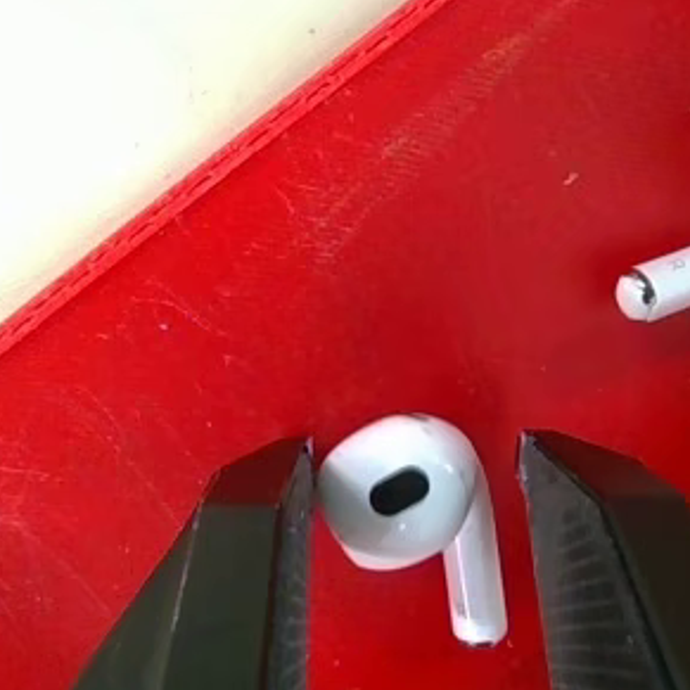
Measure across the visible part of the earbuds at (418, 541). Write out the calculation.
Actual size ≈ 1.6 cm
Edges: (364, 568), (489, 506)
Size in pixels = √((489 - 364)² + (568 - 506)²) = 140 px
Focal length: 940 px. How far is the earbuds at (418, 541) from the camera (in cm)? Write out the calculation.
Depth = focal length · actual size / size in pixels = 940 · 1.6 / 140 = 10.7 cm
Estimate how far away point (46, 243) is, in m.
0.099
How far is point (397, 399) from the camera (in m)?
0.111
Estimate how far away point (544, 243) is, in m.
0.110
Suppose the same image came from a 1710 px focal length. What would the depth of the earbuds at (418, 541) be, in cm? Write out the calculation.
Depth = focal length · actual size / size in pixels = 1710 · 1.6 / 140 = 19.5 cm
